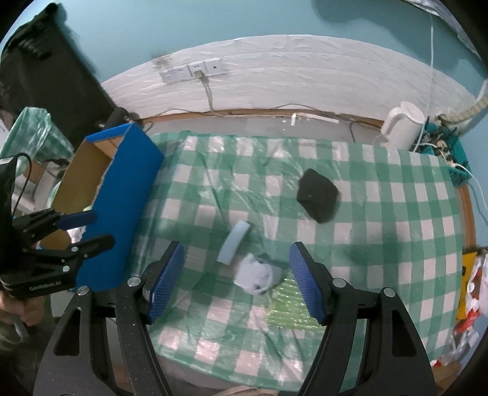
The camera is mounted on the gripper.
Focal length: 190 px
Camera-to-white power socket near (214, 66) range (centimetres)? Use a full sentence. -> From where the picture was taken, the white power socket near (214, 66) is about 67.9 centimetres away.
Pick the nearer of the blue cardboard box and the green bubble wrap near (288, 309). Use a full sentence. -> From the camera's viewpoint, the closer of the blue cardboard box and the green bubble wrap near (288, 309) is the green bubble wrap.
